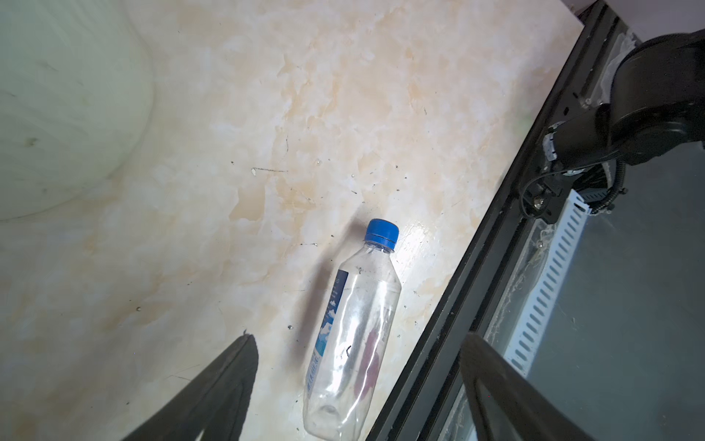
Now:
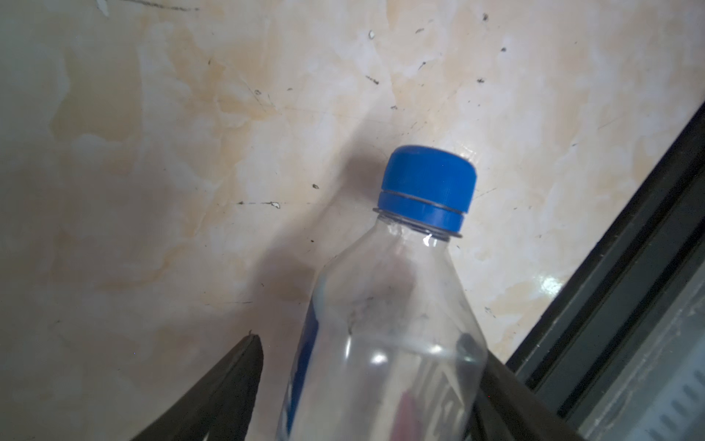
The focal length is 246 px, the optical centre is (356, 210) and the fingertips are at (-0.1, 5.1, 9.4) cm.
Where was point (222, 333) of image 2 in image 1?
[291, 306]
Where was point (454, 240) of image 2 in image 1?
[392, 253]
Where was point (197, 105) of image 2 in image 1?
[285, 205]
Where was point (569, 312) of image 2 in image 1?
[455, 292]
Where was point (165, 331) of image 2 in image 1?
[265, 306]
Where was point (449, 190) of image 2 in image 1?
[389, 233]
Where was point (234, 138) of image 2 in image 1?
[299, 217]
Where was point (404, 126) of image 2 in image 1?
[368, 209]
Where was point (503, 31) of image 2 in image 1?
[404, 171]
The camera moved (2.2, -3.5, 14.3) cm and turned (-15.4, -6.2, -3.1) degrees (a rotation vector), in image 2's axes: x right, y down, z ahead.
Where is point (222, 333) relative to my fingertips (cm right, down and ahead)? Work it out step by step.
Same point in image 1: (291, 306)
Lens distortion: small
Without the rotation = (291, 306) rotated by (15.4, 6.2, 3.1) degrees = (319, 232)
Disparity in y = 232 − 333 = -101 px
Pixels from centre = 232 − 210 = 22 px
Depth = (focal length × move down − pixels from centre × move ahead) / disparity = (246 × (-3.5) − 22 × 14.3) / (-101) = (-861 − 314.6) / (-101) = -1175.6 / (-101) = 11.6 cm
Right of the camera ≈ -6.3 cm
Down from the camera ≈ 5.5 cm
From the fingertips = (right, down, depth) − fingertips = (-6.3, 5.5, 11.6) − (-0.1, 5.1, 9.4) = (-6.2, 0.4, 2.2) cm
If I closed now, would that point be between the fingertips? no
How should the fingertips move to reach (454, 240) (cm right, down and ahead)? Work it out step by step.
Same point in image 1: (392, 253)
Lens distortion: small, but non-square pixels can throw off triangulation
Depth ≈ 12.2 cm
Right of the camera = (x − centre x) × depth / focal length = (454 − 356) × 12.2 / 246 = 4.9 cm
Down from the camera = (y − centre y) × depth / focal length = (240 − 210) × 12.2 / 246 = 1.5 cm
From the fingertips = (right, down, depth) − fingertips = (4.9, 1.5, 12.2) − (-0.1, 5.1, 9.4) = (5.0, -3.6, 2.8) cm
If I closed now, would that point be between the fingertips? no
